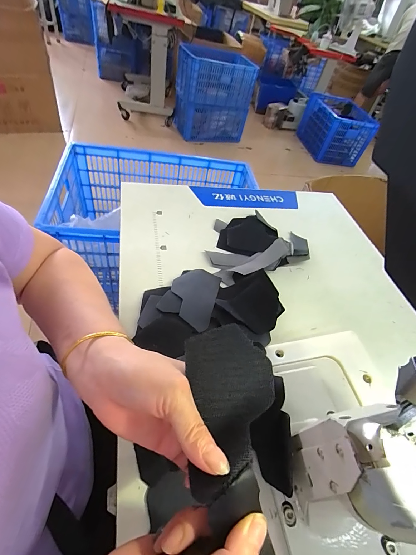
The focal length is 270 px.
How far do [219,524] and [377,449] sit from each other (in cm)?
10.6

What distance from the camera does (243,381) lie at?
21.6cm

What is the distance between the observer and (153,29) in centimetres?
205.5

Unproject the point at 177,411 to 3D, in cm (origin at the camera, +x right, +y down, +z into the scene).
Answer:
(-2.0, 8.8, 17.8)

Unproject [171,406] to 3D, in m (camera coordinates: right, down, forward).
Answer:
(-0.024, 0.085, 0.178)

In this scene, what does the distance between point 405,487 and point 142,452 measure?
9.34 inches

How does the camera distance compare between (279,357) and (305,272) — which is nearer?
(279,357)

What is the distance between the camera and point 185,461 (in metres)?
0.213

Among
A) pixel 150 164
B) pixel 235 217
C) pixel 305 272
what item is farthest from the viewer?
pixel 150 164

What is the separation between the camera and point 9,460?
166 mm

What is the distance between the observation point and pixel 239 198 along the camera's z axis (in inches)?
24.92

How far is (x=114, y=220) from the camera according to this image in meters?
0.920

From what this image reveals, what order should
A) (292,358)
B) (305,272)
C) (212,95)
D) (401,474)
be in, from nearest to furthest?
(401,474), (292,358), (305,272), (212,95)

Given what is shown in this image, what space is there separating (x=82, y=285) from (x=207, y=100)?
236.4 centimetres

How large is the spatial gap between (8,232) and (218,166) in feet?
3.050

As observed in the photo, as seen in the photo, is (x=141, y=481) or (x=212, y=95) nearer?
(x=141, y=481)

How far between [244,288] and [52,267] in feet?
0.875

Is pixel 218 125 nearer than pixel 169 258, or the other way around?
pixel 169 258

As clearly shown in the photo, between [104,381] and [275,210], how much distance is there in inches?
21.41

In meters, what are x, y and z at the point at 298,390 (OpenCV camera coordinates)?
(0.113, 0.140, 0.335)

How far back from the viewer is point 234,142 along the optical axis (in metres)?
2.567

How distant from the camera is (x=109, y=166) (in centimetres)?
101.1

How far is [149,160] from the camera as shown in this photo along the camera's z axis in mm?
1015
